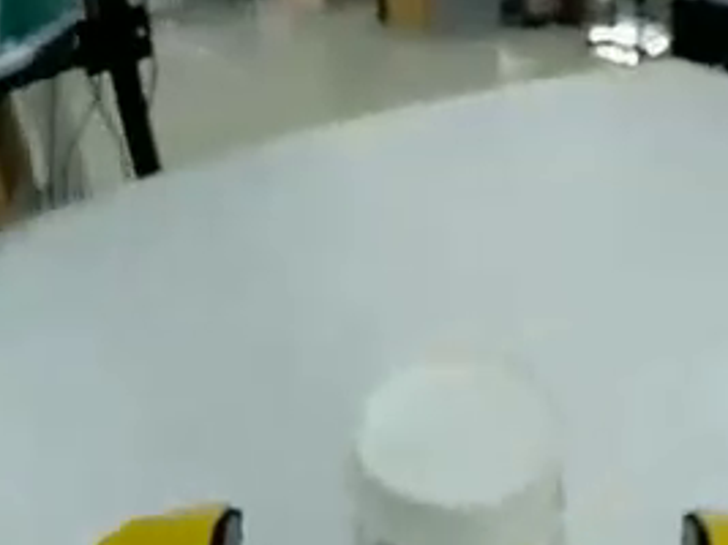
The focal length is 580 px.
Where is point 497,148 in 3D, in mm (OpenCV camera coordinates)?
(117, -110, 496)

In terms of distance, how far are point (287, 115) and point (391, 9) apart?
2.20 metres

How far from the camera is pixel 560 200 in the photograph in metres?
0.40

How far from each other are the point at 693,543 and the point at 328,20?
5.59 metres

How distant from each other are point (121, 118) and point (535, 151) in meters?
0.46

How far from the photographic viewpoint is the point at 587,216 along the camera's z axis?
377 mm

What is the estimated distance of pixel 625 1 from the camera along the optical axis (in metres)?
4.52

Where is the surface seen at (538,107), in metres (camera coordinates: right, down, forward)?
(0.186, -0.180, 0.591)

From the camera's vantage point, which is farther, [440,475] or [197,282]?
[197,282]

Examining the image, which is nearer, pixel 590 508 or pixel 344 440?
pixel 590 508

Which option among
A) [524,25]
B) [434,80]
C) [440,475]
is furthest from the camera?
[524,25]

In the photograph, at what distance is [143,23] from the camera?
1.899ft

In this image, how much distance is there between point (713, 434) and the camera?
208 millimetres

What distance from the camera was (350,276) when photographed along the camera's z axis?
0.35 metres

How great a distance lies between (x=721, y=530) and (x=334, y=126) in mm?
547

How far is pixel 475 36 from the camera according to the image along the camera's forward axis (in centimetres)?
470.1

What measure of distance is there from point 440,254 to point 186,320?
158mm

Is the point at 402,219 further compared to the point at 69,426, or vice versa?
the point at 402,219

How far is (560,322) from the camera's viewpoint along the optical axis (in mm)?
287

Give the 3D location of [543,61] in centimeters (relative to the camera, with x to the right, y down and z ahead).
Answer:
(129.3, -156.9, 393.2)

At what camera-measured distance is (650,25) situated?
4.32m

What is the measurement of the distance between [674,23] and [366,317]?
446.4 centimetres

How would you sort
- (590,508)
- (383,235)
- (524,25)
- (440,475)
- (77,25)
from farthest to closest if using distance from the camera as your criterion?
1. (524,25)
2. (77,25)
3. (383,235)
4. (590,508)
5. (440,475)
